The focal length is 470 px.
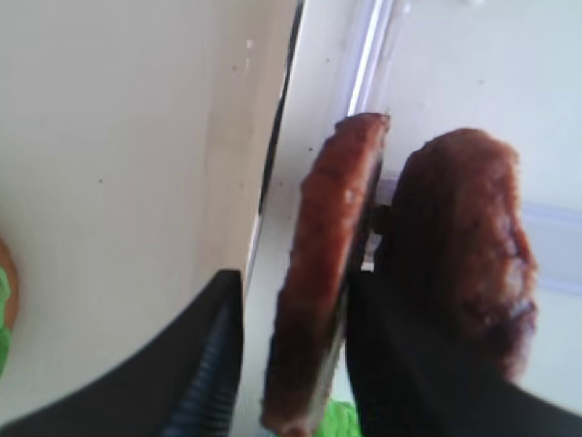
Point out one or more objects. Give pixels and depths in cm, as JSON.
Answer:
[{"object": "patty", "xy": [322, 278], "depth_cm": 9.8}]

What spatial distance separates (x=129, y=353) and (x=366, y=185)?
0.496ft

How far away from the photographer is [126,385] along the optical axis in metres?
0.070

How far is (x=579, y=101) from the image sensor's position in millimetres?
165

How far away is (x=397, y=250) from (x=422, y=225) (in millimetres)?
23

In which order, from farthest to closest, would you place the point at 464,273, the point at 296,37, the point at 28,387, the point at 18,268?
the point at 28,387 → the point at 18,268 → the point at 296,37 → the point at 464,273

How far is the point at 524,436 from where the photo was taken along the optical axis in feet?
0.176

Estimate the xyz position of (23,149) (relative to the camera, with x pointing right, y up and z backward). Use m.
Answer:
(-0.098, 0.025, -0.175)

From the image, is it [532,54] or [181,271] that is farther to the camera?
[181,271]

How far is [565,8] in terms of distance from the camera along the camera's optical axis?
0.504ft

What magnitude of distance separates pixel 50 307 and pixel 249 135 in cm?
11.2

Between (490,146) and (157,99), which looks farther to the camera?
(157,99)

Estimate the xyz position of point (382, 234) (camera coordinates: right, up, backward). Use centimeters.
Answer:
(3.4, -0.6, -17.5)

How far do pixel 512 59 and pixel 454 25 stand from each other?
0.024 meters

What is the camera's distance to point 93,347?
0.207 metres

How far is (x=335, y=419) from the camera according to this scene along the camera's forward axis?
7.62 inches

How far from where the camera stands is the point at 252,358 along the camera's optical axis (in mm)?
211

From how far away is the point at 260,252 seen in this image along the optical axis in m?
0.191
